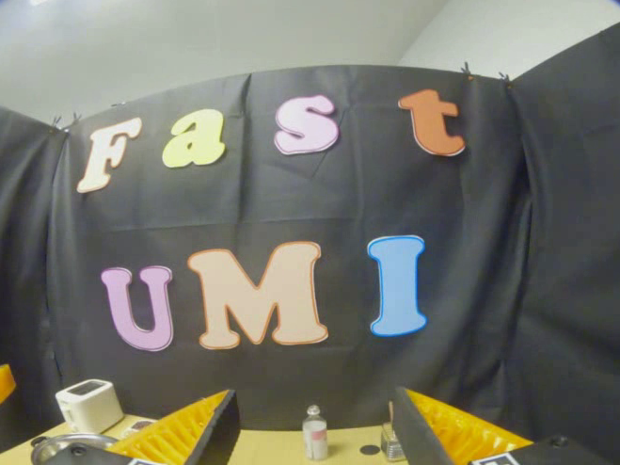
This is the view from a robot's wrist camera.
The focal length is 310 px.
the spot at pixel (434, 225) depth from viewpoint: 82.0 cm
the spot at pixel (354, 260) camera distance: 81.2 cm
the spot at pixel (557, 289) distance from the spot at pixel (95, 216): 147.3 cm
